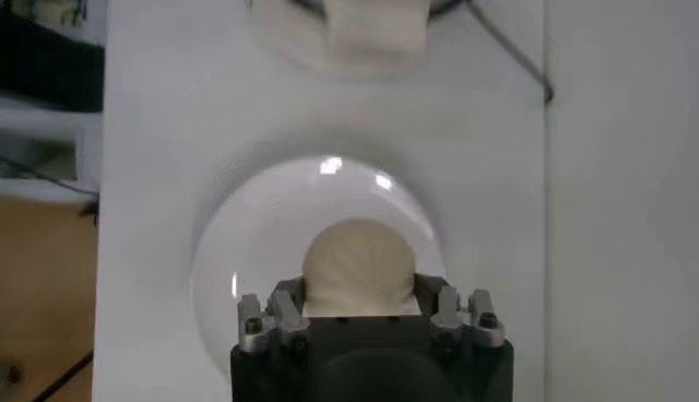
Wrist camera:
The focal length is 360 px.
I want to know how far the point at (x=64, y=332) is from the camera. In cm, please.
106.7 cm
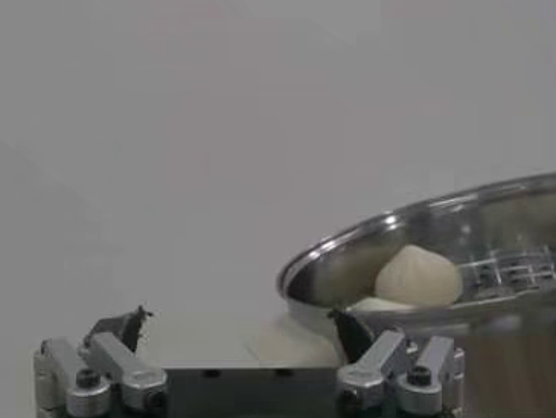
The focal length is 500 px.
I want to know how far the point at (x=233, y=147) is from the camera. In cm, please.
64.6 cm
